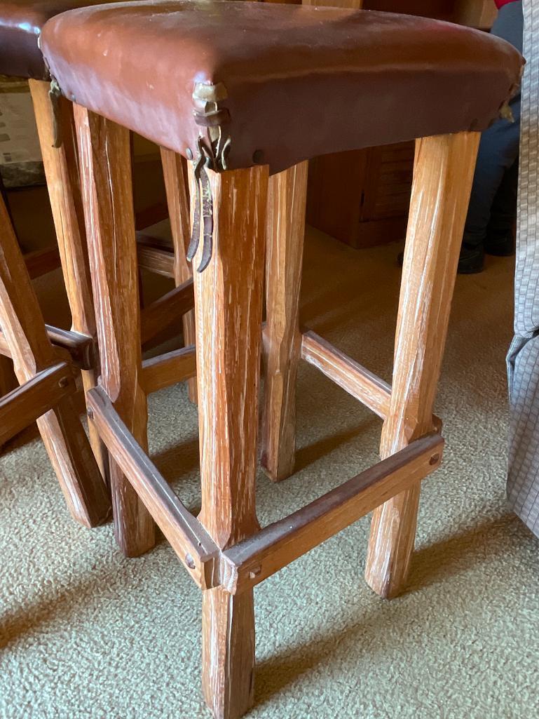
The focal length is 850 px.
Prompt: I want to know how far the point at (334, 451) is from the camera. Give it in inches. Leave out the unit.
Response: 61.7

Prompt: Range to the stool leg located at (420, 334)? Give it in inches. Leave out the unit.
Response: 43.0

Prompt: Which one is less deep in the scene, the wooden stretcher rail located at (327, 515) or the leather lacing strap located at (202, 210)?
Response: leather lacing strap

